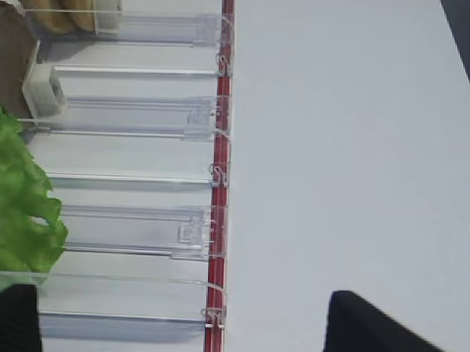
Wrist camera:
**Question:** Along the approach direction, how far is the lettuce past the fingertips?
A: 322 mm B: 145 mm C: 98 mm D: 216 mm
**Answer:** B

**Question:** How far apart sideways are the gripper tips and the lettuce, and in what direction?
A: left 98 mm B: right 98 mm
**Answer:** A

